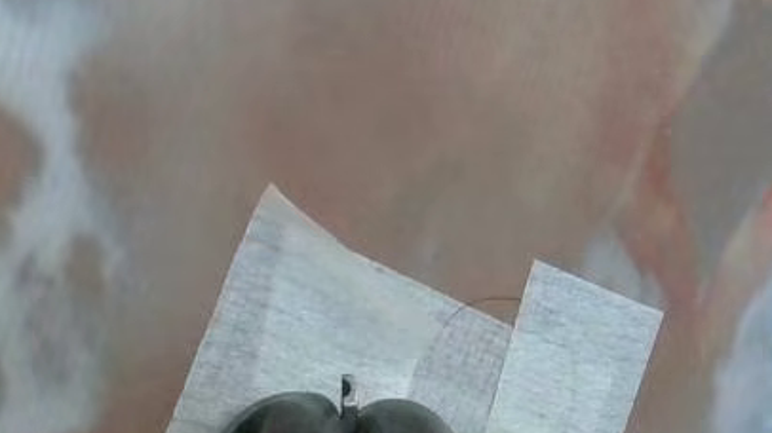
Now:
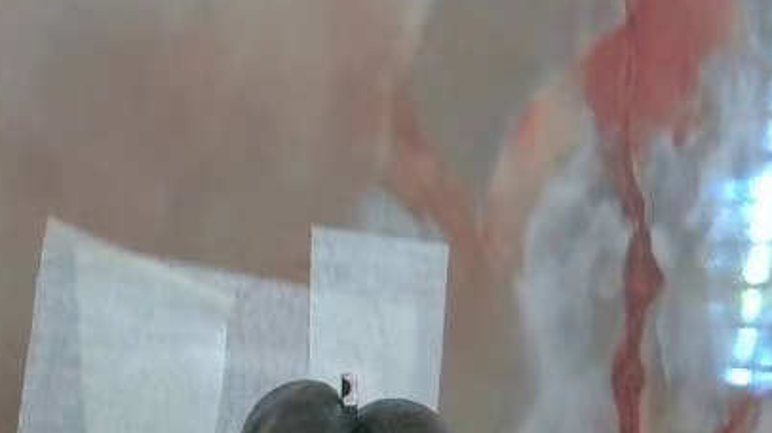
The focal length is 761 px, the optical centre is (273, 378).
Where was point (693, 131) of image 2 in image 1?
out of view
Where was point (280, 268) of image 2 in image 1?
[489, 299]
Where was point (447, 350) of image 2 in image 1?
[630, 428]
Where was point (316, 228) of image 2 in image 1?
[537, 262]
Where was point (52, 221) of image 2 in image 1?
[270, 190]
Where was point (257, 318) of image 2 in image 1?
[451, 349]
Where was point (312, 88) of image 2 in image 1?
[574, 102]
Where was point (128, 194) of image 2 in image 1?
[355, 177]
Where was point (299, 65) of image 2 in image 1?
[568, 72]
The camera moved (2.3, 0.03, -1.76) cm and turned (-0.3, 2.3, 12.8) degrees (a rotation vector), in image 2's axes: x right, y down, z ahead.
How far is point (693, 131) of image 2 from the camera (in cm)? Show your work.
Same point in image 1: out of view, so can't triangulate
Estimated depth ~ 17.6 cm
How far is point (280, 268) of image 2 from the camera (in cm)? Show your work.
Same point in image 1: (489, 299)
Lens distortion: small
Corrected for the turn = (489, 299) rotated by (0.3, -2.3, -12.8) degrees = (434, 254)
Shift in x = 434 - 280 = 154 px
Pixels from centre = 434 - 273 = 161 px
Depth = (focal length * move right - pixels from centre * move ahead) / shift = (761 * 2.3 - 161 * (-1.76)) / 154 = (1750.3 - (-283.36)) / 154 = 2033.66 / 154 = 13.2 cm
